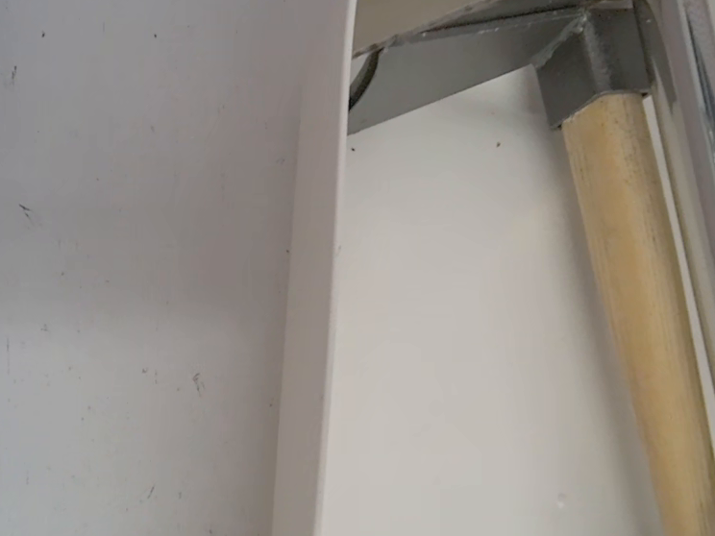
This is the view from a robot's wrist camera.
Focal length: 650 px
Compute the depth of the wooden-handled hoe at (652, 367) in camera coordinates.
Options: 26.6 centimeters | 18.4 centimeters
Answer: 26.6 centimeters
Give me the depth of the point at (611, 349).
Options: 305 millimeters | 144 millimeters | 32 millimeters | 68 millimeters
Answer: 305 millimeters
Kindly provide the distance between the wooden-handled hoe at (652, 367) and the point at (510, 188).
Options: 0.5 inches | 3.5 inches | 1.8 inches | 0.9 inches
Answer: 3.5 inches
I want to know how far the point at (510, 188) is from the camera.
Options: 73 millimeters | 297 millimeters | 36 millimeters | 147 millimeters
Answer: 297 millimeters
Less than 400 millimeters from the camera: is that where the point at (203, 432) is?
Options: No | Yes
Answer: Yes
